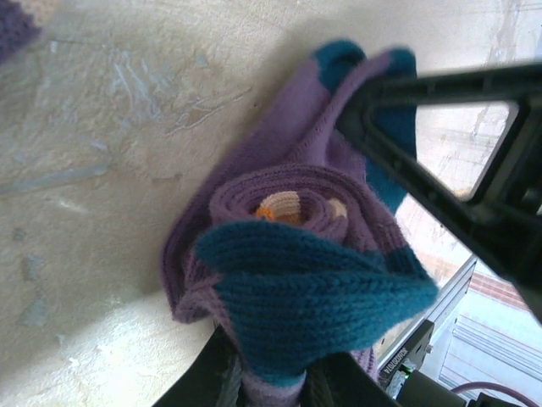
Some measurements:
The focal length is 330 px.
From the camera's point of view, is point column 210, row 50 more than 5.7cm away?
Yes

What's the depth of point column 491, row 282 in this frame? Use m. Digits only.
0.531

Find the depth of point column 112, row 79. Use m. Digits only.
0.074

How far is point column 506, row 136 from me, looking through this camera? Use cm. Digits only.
8.8

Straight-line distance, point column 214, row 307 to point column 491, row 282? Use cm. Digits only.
60.7

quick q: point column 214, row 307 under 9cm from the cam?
Yes

